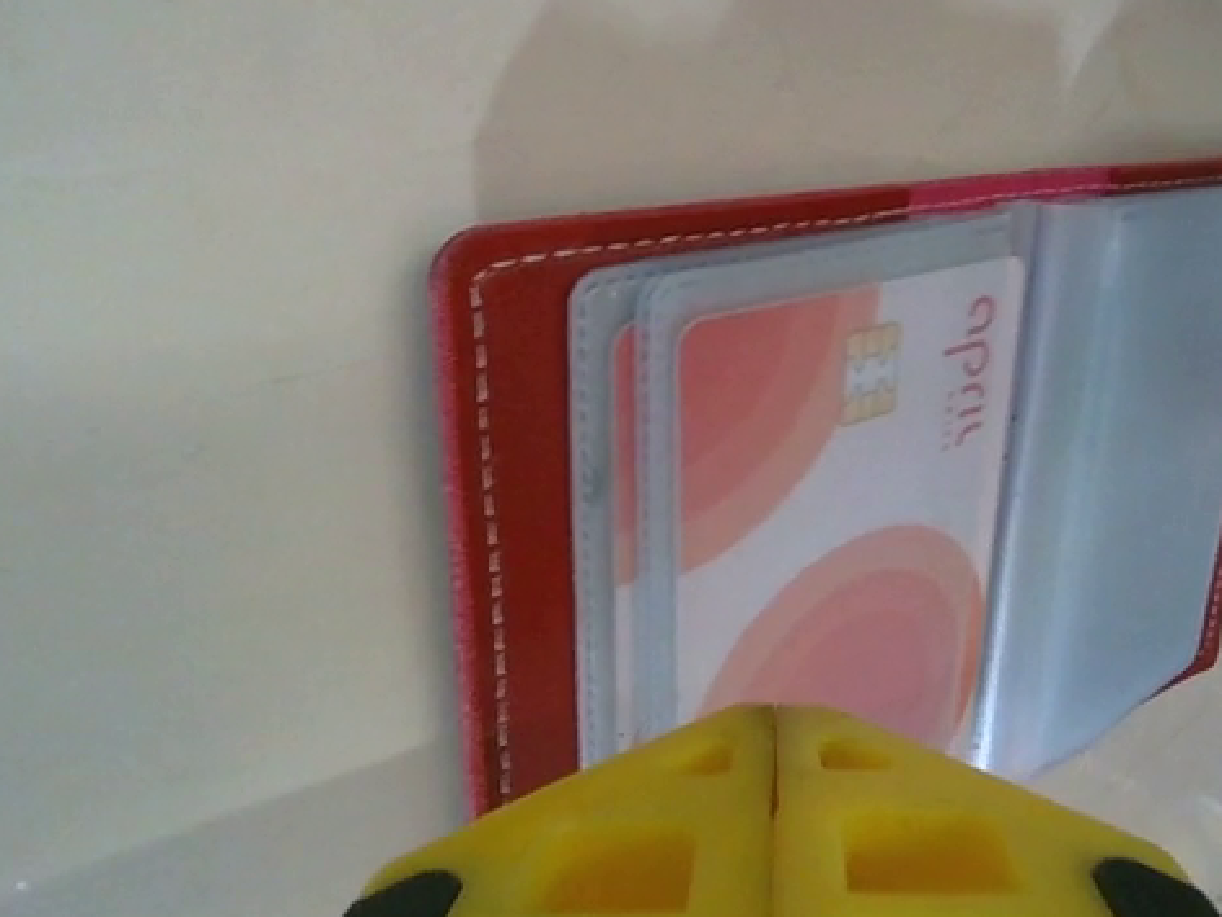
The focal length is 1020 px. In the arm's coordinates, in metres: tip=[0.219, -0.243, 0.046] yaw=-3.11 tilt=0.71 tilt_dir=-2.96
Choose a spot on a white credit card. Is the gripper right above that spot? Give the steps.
White credit card: pixel (824, 485)
Where the gripper would land: (647, 654)
Gap right in the image ≈ 0.024 m
Gap up in the image ≈ 0.013 m
Image right, in the arm's axes = (cos(yaw), sin(yaw)) = (cos(-3.11), sin(-3.11)) = (-1.000, -0.032)
Image up, in the arm's axes = (-sin(yaw), cos(yaw)) = (0.032, -1.000)
Move = gap right × image right + gap up × image up = 0.024 × (-1.000, -0.032) + 0.013 × (0.032, -1.000) = (-0.024, -0.014) m
New position = tip + move = (0.219, -0.243) + (-0.024, -0.014) = (0.195, -0.257) m
Distance to move = √((-0.024)² + (-0.014)²) = 0.028 m
Lined up (within 0.02 m)? 0.028 ≥ 0.02, so no
